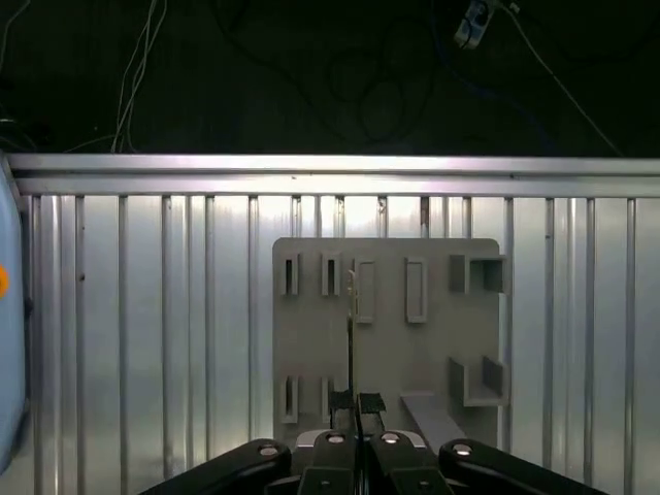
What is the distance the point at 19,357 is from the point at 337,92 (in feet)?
3.514

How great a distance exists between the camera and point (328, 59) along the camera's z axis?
1204 mm

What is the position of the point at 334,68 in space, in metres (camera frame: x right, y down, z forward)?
(0.019, -0.548, 1.204)

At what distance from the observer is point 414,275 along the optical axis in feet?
1.195

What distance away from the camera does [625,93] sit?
4.058ft

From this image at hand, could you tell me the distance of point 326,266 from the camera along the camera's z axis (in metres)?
0.350

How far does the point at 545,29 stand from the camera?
1.228 metres

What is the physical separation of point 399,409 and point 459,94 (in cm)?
109.9

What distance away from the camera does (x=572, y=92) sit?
1233 mm

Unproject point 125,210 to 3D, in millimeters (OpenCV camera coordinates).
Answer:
(-188, -40, 376)

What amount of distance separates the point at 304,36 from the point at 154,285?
1070 mm

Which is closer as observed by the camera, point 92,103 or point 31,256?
point 31,256

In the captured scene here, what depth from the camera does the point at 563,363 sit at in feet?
1.262

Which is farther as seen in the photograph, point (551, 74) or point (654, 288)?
point (551, 74)

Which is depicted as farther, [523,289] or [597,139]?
[597,139]

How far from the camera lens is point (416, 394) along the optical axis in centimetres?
37.1

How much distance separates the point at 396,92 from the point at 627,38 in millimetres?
736

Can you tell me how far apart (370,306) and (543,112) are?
1.167 meters

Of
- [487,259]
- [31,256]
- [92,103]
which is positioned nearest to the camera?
[487,259]

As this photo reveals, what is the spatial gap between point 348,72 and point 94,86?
754mm

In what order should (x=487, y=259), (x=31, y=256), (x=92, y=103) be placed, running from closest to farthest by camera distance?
(x=487, y=259)
(x=31, y=256)
(x=92, y=103)

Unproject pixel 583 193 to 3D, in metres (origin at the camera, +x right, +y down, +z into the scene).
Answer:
(0.241, -0.057, 0.383)

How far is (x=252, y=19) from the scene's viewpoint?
1.201 metres
